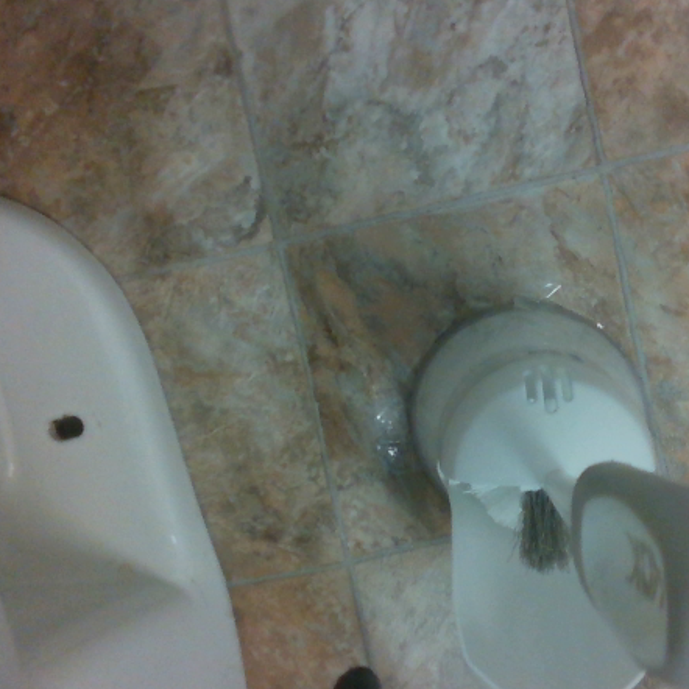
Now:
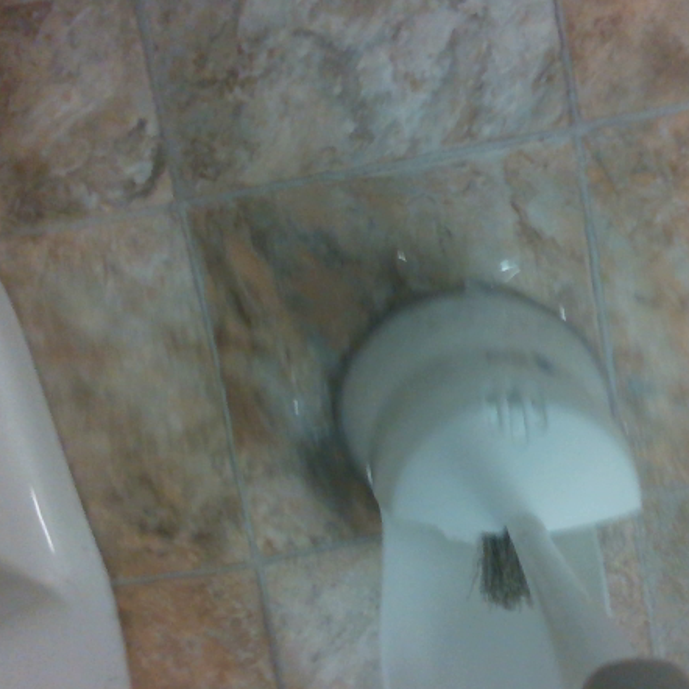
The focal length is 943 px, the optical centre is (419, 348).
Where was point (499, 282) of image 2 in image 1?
[543, 298]
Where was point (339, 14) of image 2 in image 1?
[403, 86]
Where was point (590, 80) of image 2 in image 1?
[612, 128]
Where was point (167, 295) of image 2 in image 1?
[267, 319]
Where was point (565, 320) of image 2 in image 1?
[601, 329]
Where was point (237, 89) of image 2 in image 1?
[323, 149]
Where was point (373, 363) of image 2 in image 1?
[439, 366]
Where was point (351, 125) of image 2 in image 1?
[415, 173]
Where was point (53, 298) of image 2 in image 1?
[175, 325]
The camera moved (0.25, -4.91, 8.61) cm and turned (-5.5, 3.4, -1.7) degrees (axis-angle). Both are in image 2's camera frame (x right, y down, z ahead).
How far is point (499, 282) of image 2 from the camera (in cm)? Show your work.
In image 1: (543, 298)
Lens distortion: small
Without the rotation = (543, 298) rotated by (5.5, -3.4, 1.7) degrees = (490, 210)
Shift in y = 210 - 282 = -72 px
Pixels from centre = 210 - 348 = -138 px
Depth = (focal length · move down - pixels from centre · move ahead) / shift = (943 · (-4.91) - (-138) · 8.61) / (-72) = (-4630.13 - (-1188.18)) / (-72) = -3441.95 / (-72) = 47.8 cm
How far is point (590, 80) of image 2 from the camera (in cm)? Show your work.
In image 1: (612, 128)
Lens distortion: small
Without the rotation = (612, 128) rotated by (5.5, -3.4, 1.7) degrees = (567, 38)
Shift in y = 38 - 80 = -42 px
Pixels from centre = 38 - 348 = -310 px
Depth = (focal length · move down - pixels from centre · move ahead) / shift = (943 · (-4.91) - (-310) · 8.61) / (-42) = (-4630.13 - (-2669.1)) / (-42) = -1961.03 / (-42) = 46.7 cm
